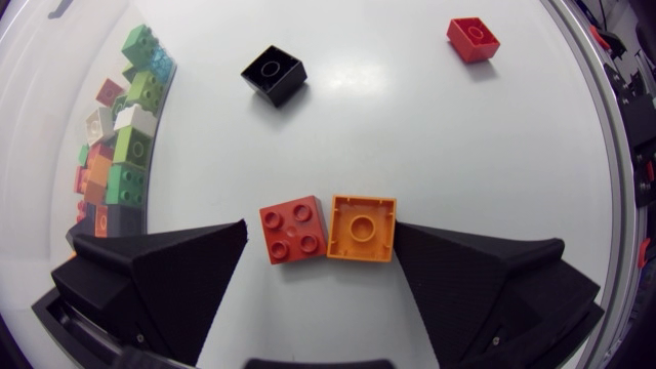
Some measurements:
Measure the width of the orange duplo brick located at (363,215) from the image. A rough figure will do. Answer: 0.03 m.
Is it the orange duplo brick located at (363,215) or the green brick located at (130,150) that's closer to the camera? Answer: The orange duplo brick.
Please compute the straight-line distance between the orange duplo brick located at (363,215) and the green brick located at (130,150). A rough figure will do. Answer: 0.18 m.
